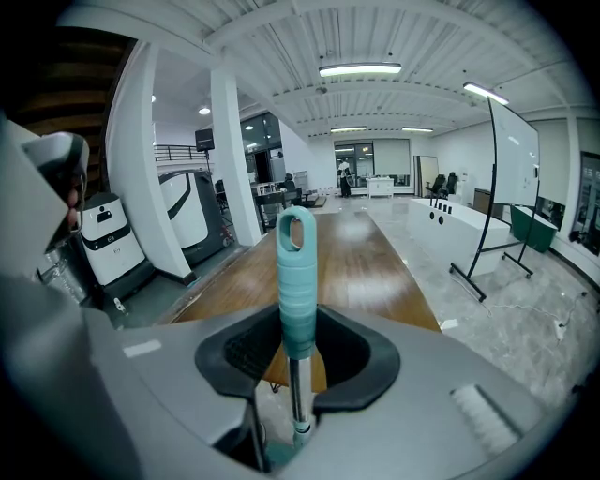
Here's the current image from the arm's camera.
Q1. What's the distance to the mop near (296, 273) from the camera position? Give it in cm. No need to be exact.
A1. 8

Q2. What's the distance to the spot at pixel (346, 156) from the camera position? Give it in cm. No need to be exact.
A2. 487

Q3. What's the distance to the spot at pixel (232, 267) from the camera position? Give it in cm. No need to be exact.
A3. 50

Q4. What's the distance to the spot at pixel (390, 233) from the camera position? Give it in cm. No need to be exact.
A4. 228

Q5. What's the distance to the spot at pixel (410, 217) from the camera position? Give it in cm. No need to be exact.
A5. 212

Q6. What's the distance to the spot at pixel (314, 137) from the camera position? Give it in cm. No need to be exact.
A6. 474

